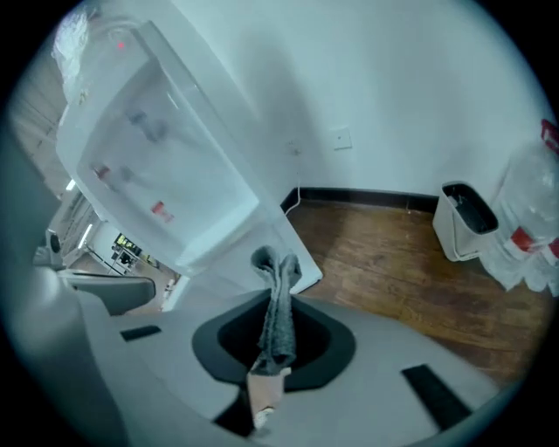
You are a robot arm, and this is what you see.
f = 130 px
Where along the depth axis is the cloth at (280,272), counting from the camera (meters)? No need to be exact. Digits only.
0.11

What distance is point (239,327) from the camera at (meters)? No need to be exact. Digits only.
0.06

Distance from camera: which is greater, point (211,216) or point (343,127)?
point (343,127)

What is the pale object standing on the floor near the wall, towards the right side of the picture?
It is a small, open-topped waste bin.

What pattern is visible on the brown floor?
A wood-grain plank pattern

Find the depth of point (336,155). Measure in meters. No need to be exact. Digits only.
0.56

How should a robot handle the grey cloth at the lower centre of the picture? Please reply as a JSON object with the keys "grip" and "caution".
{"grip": "Pinch a fold of the fabric firmly between the gripper's fingers.", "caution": "Move slowly so that the loose fabric does not snag or slip."}

